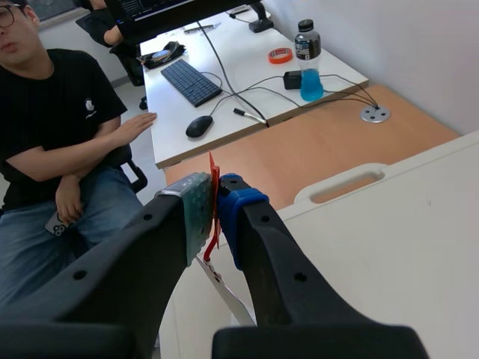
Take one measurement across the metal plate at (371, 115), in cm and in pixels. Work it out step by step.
Real span ≈ 7.3 cm
Edge pixels: (361, 114), (390, 114)
Apparent span = 390 - 361 = 29 px
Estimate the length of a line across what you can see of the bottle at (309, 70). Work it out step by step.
Real span ≈ 22.3 cm
Edge pixels: (306, 19), (311, 101)
Apparent span = sqrt((311 - 306)^2 + (101 - 19)^2) = 82 px
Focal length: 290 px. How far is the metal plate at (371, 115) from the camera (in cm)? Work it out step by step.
Depth = focal length * real span / apparent span = 290 * 7.3 / 29 = 73.0 cm
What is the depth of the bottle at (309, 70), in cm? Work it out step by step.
Depth = focal length * real span / apparent span = 290 * 22.3 / 82 = 78.9 cm
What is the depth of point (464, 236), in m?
0.306
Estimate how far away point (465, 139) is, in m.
0.384
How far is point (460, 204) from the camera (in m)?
0.330
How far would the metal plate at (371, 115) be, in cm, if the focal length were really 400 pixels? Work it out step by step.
Depth = focal length * real span / apparent span = 400 * 7.3 / 29 = 100.7 cm
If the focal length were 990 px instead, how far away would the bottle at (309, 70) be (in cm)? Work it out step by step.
Depth = focal length * real span / apparent span = 990 * 22.3 / 82 = 269.2 cm
